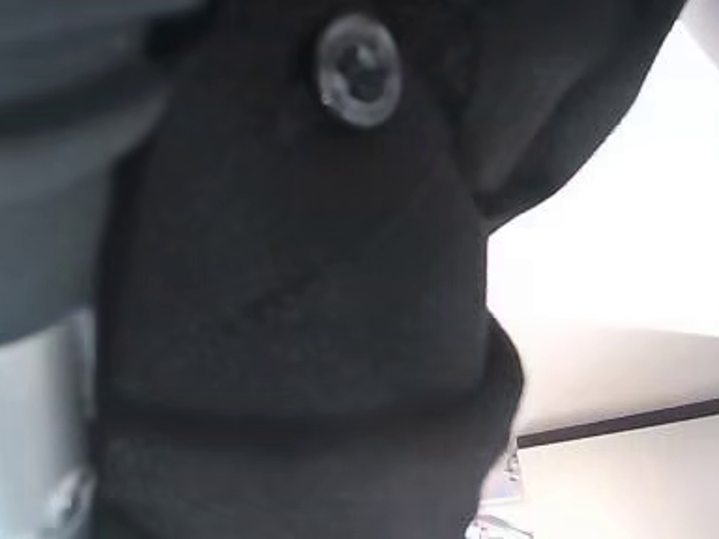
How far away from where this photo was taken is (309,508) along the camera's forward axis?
7.2 centimetres

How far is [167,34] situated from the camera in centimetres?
6.8

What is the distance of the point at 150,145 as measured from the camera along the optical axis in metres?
0.070

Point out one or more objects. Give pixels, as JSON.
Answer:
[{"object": "metal snap", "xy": [356, 72]}]

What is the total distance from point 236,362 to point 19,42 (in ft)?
0.137

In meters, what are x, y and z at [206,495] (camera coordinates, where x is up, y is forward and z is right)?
(-0.028, 0.071, -0.019)

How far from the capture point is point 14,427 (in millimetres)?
77

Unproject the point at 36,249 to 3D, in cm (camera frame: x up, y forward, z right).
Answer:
(0.2, 6.3, -3.7)

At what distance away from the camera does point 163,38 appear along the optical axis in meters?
0.068

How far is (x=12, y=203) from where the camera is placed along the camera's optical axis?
57 mm

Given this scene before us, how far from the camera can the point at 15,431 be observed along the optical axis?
0.077 m

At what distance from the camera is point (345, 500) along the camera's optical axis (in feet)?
0.237
